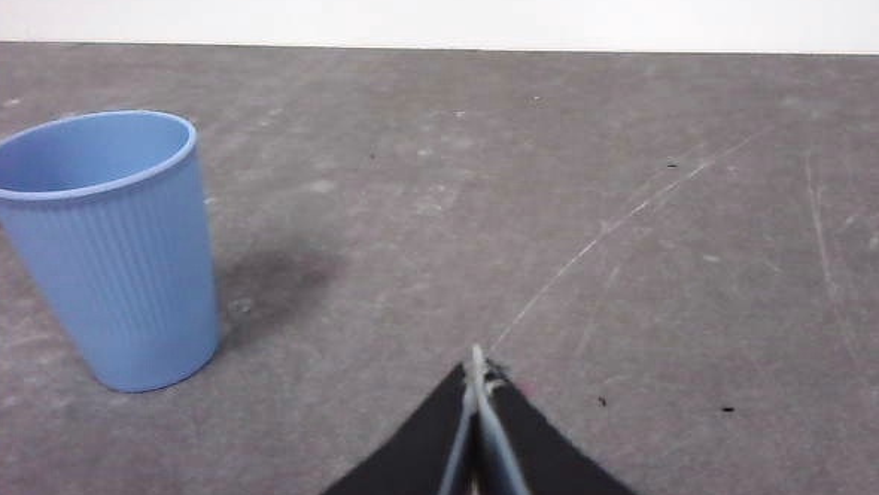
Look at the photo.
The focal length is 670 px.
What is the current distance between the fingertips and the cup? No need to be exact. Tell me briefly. roughly 18 cm
